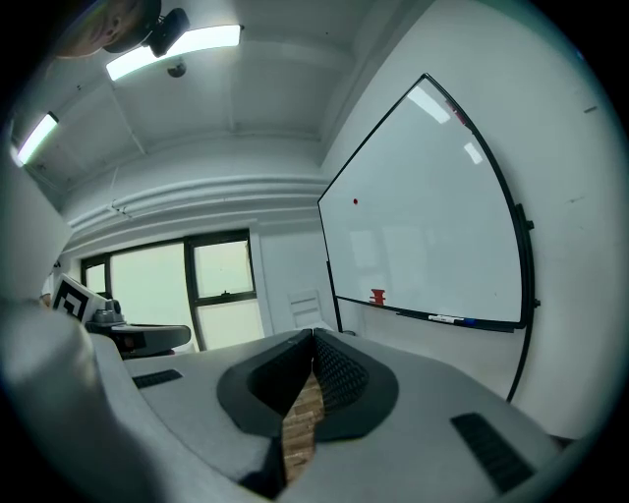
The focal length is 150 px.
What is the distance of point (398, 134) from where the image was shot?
49.1 cm

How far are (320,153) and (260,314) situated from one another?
2.487 meters

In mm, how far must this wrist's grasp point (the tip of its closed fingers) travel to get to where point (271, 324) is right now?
1769

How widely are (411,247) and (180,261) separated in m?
2.497

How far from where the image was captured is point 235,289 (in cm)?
178.8

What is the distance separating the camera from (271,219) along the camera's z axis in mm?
1852

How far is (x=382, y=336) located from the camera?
1166 mm

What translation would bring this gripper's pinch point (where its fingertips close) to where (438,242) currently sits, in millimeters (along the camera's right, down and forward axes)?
(444, -90, 329)

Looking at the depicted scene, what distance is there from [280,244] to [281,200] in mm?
570

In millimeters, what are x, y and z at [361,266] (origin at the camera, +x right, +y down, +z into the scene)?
(286, 88, 896)

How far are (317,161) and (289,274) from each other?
1.735m

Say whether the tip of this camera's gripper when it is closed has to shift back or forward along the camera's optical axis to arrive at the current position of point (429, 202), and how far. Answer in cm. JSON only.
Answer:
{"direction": "forward", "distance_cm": 33.9}

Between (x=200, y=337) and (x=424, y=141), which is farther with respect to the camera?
(x=200, y=337)

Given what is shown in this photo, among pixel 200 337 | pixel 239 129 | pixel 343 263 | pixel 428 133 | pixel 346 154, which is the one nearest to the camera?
pixel 428 133

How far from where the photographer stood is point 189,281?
1.608 metres

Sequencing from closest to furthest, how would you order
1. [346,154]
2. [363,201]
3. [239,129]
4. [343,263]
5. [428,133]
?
[428,133]
[363,201]
[343,263]
[346,154]
[239,129]

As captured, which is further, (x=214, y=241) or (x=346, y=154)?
(x=214, y=241)

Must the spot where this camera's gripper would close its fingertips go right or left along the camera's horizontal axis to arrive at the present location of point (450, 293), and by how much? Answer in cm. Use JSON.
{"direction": "right", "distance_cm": 47.8}

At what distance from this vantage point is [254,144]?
182.2cm

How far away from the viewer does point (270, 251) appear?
5.817 ft

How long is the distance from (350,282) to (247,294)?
4.590 feet

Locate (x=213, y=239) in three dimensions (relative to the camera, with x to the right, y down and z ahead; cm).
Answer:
(-137.7, -18.1, 179.2)

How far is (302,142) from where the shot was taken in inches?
82.11

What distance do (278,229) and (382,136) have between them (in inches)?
60.32

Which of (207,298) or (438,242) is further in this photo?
(207,298)

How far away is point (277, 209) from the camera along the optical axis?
1.888 meters

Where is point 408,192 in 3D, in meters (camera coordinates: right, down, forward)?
(0.380, -0.247, 0.523)
